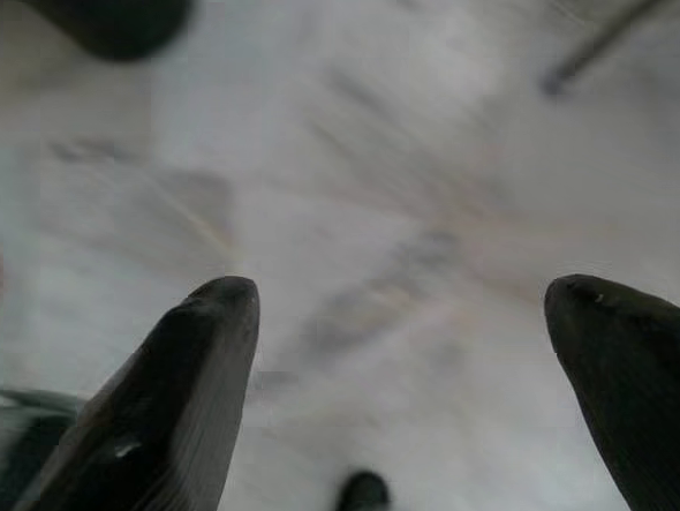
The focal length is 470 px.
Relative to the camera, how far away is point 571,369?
9.4 cm

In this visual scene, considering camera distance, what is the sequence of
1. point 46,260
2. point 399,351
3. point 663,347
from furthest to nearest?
point 46,260 > point 399,351 > point 663,347

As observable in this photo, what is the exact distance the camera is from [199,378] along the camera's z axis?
6.2 centimetres

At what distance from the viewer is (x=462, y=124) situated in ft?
2.38

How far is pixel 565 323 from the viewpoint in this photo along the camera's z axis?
0.09m

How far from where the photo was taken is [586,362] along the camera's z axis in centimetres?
8.7

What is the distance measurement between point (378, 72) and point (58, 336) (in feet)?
2.15

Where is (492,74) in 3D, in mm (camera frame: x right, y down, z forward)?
(241, -288, 736)

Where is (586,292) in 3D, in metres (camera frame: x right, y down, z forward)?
(0.045, 0.007, 0.085)

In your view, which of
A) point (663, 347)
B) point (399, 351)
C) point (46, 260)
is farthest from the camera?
point (46, 260)

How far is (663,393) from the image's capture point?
0.07 metres

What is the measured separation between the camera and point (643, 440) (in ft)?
0.24

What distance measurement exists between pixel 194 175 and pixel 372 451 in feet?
1.62

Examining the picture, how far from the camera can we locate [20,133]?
0.76 meters

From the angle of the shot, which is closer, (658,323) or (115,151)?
(658,323)

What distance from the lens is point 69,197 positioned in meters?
0.75

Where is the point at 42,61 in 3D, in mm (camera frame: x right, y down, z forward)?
(-510, -331, 773)

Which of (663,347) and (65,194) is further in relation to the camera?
(65,194)

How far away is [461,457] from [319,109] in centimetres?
54.9

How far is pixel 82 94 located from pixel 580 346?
2.887 ft

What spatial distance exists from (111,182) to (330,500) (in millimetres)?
588

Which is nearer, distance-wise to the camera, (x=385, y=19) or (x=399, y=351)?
(x=399, y=351)

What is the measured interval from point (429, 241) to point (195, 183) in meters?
0.38
